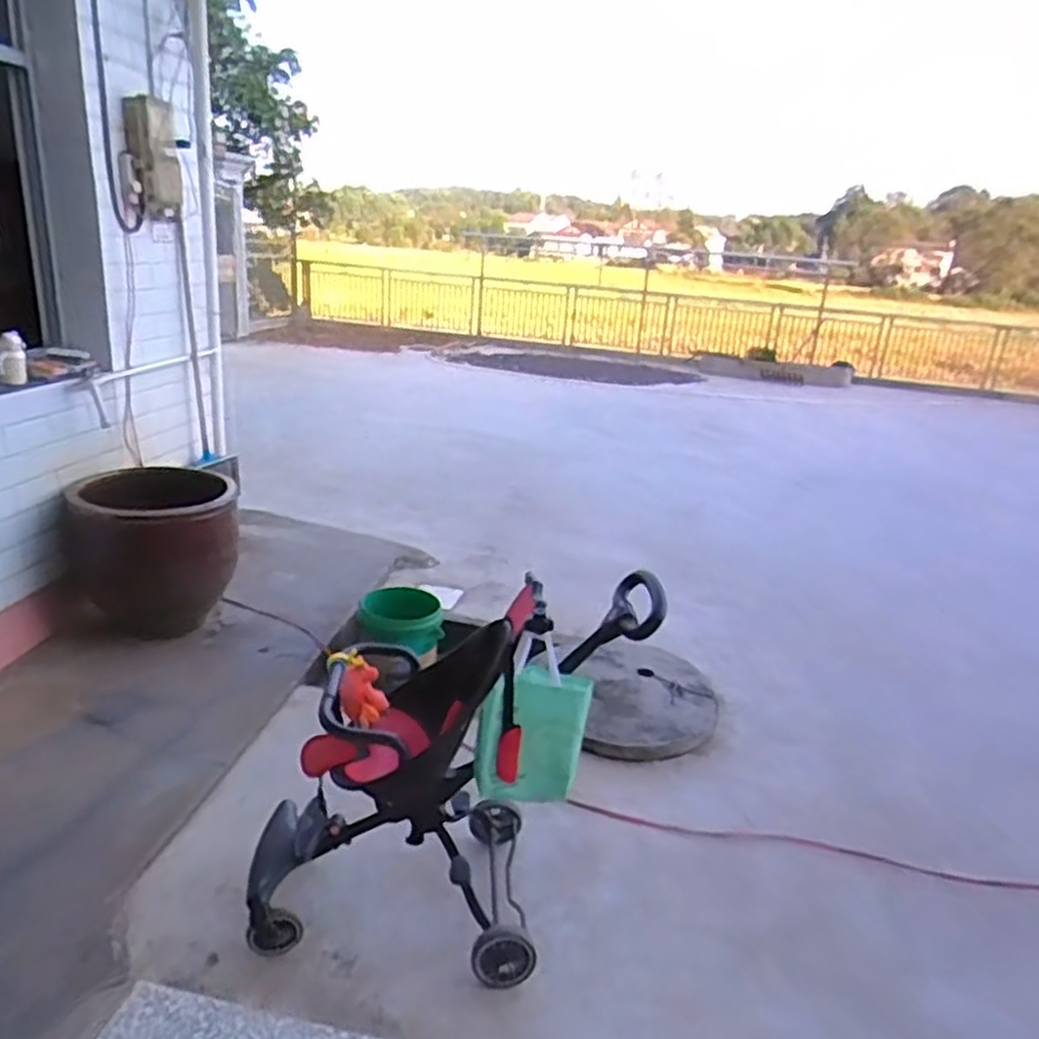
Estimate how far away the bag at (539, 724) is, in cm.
163.9
